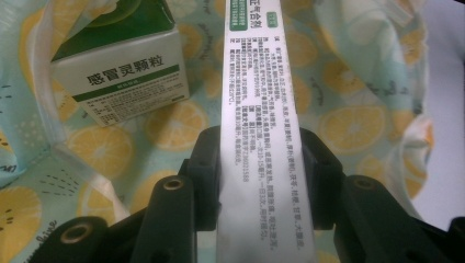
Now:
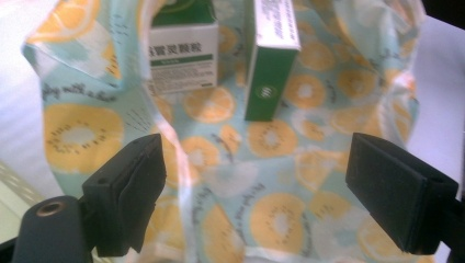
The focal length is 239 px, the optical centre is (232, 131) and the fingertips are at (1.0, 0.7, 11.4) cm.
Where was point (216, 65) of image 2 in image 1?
[185, 74]
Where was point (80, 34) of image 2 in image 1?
out of view
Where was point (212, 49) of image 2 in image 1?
[176, 59]
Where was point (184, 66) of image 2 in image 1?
[146, 85]
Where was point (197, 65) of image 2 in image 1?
[162, 80]
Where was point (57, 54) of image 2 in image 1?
out of view
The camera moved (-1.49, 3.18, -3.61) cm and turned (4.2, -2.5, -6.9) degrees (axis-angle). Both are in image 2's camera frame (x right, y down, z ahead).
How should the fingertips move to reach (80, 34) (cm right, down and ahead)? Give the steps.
Same point in image 1: out of view, so can't triangulate
Depth ≈ 14.1 cm
Right of the camera ≈ -9.1 cm
Down from the camera ≈ -5.8 cm
Offset = (right, down, depth) - fingertips = (-9.1, -5.8, 14.1) - (1.0, 0.7, 11.4) = (-10.1, -6.5, 2.7) cm
Between the fingers? no
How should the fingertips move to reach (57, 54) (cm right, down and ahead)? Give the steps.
Same point in image 1: out of view, so can't triangulate
Depth ≈ 13.8 cm
Right of the camera ≈ -10.3 cm
Down from the camera ≈ -4.5 cm
Offset = (right, down, depth) - fingertips = (-10.3, -4.5, 13.8) - (1.0, 0.7, 11.4) = (-11.3, -5.2, 2.4) cm
Between the fingers? no
